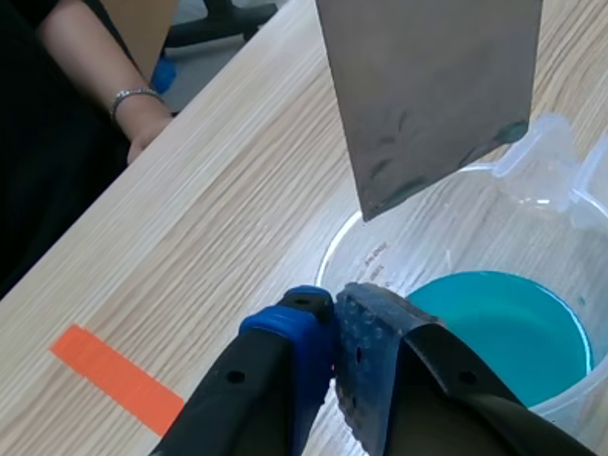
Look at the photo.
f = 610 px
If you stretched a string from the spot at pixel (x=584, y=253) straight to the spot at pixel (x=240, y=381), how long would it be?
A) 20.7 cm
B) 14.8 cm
B

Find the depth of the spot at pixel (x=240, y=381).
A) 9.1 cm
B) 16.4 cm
A

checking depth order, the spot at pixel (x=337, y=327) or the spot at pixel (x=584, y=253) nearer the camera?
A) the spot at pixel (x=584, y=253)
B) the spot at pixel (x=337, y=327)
B

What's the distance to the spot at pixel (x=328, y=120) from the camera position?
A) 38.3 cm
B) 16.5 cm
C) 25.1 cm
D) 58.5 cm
A

